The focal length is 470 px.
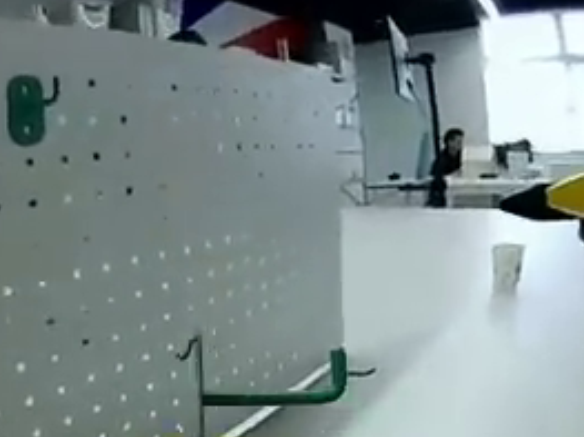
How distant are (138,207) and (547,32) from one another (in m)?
6.228

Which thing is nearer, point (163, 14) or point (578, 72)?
point (163, 14)

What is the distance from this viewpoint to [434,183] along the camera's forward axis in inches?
92.35

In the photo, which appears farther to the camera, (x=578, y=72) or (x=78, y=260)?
(x=578, y=72)

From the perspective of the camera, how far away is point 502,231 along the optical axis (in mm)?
1445

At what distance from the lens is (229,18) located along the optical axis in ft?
13.920

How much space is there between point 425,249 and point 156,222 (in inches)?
41.32

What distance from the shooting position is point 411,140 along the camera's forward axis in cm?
539.7

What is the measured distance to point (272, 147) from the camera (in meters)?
0.466

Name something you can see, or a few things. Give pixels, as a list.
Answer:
- green hook (252, 393)

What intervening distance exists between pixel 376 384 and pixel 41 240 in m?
0.428

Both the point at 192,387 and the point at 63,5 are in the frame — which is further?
the point at 63,5

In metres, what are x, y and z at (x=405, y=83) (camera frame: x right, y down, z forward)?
(0.583, -0.659, 2.232)

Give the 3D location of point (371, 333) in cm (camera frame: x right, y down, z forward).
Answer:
(12.8, 17.6, 70.7)

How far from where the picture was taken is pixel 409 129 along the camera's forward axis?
540.8 centimetres

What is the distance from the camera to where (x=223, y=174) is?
0.406 m

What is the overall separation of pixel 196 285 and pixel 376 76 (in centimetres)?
561.8

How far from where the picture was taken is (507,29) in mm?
5221
